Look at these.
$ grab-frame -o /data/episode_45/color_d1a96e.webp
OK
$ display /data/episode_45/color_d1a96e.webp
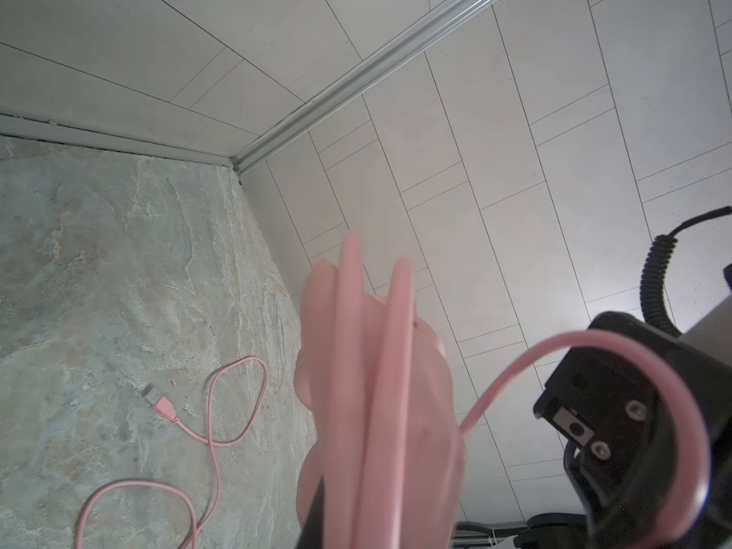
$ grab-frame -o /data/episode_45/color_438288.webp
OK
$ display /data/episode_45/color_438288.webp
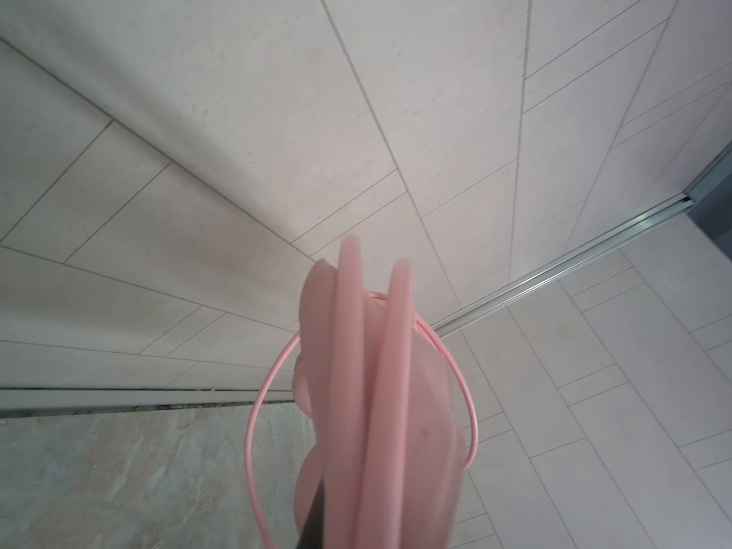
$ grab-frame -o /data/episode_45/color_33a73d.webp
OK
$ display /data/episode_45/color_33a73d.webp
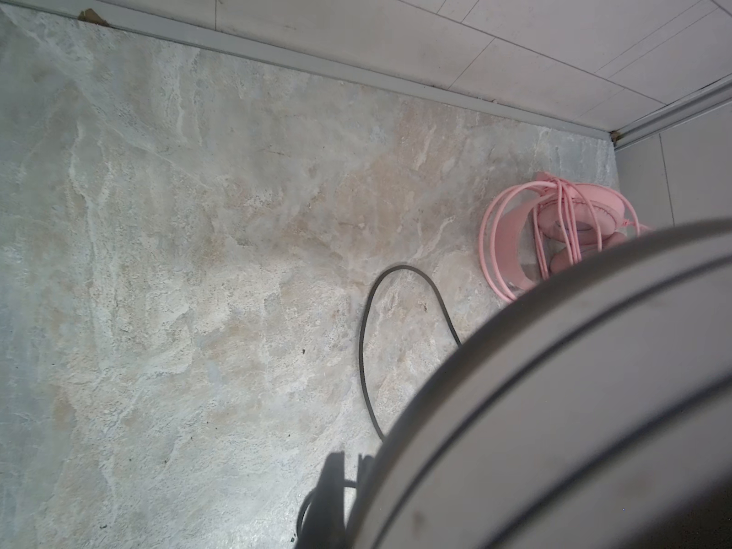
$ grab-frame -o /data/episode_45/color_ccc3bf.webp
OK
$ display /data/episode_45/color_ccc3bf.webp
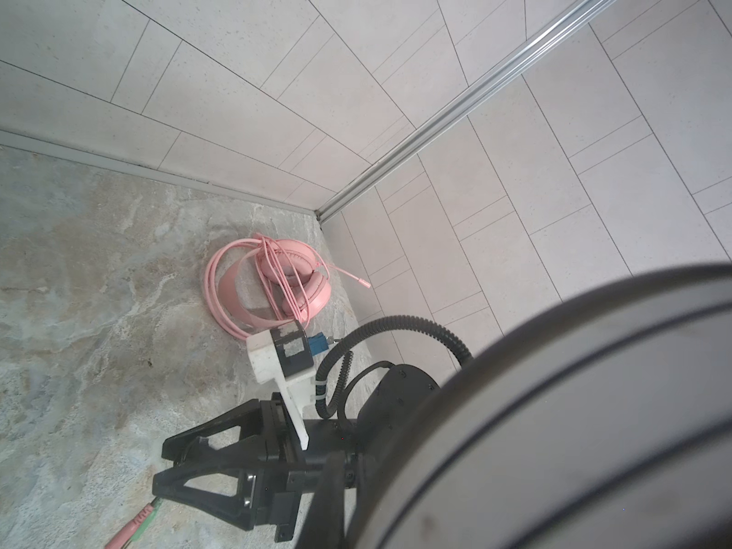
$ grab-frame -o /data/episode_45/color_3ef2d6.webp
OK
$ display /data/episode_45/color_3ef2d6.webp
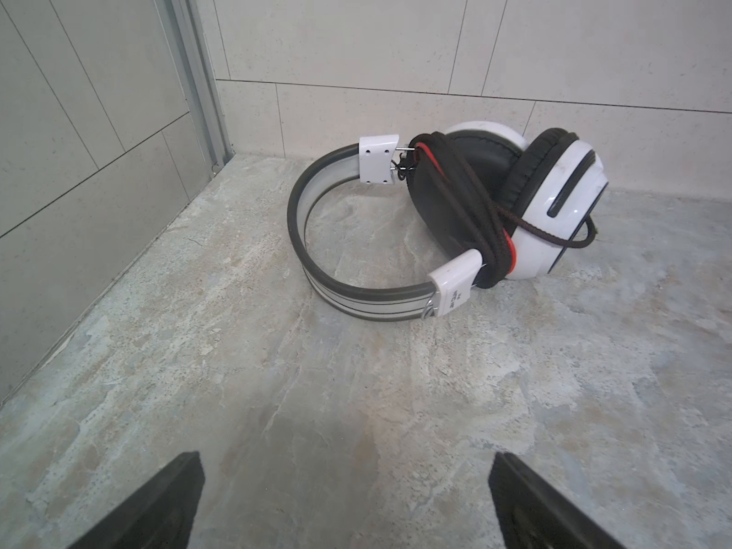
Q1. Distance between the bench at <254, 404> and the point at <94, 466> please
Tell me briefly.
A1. Looks like 8.7 cm.

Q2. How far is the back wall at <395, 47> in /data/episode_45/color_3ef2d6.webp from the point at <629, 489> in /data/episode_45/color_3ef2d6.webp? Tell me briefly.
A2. Somewhere around 40.5 cm.

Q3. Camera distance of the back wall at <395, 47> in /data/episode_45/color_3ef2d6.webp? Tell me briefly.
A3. Approximately 35.7 cm.

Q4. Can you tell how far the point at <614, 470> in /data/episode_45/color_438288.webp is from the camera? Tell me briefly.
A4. Somewhere near 61.7 cm.

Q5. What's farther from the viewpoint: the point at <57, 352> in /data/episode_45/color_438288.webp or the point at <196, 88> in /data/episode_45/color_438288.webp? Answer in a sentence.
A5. The point at <57, 352> in /data/episode_45/color_438288.webp is more distant.

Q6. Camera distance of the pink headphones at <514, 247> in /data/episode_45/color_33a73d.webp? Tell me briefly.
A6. About 42.7 cm.

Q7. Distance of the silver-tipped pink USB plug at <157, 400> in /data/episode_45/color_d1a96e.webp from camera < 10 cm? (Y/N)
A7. N

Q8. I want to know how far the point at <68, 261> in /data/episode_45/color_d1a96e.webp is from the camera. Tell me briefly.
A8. About 31.6 cm from the camera.

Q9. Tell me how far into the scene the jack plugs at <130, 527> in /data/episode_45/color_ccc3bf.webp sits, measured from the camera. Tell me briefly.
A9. 26.7 cm from the camera.

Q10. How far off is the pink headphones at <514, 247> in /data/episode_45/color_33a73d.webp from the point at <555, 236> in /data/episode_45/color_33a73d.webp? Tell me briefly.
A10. Best guess: 12.0 cm.

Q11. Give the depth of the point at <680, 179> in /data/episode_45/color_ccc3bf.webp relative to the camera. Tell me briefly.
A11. Estimated at 59.0 cm.

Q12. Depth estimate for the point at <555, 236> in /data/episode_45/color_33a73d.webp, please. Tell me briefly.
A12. Looks like 49.8 cm.

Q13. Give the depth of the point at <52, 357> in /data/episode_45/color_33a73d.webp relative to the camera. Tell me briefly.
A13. Approximately 22.6 cm.

